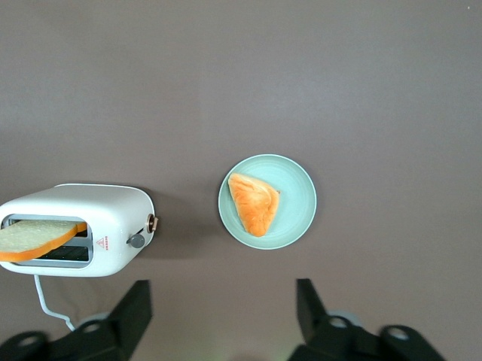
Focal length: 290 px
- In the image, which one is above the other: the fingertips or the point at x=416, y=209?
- The point at x=416, y=209
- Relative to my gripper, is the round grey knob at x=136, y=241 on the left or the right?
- Left
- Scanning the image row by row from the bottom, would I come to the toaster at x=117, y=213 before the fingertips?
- No
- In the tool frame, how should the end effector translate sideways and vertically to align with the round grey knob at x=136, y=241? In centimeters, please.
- 17.2cm left, 8.9cm down
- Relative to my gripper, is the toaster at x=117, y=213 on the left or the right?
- Left
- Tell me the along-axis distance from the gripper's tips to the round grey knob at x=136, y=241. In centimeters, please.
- ~31.9cm
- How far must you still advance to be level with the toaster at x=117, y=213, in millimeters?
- ~313mm
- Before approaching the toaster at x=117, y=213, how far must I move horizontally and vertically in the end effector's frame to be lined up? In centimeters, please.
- 19.8cm left, 4.1cm down
